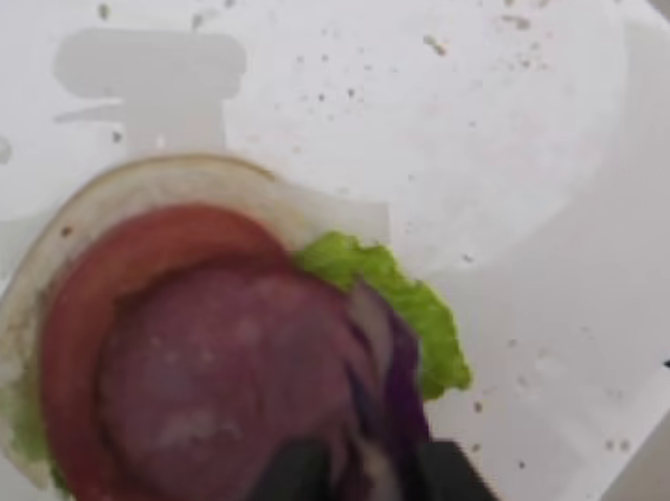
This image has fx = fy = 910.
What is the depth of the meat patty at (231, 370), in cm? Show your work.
True span: about 5.2 cm
Edges: (121, 454), (335, 292)
Span in the image = sqrt((335 - 121)^2 + (454 - 292)^2) = 268 px
Distance = focal length * true span / span in the image = 910 * 5.2 / 268 = 17.7 cm
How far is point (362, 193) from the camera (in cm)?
21.0
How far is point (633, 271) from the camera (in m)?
0.23
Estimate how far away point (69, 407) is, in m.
0.18
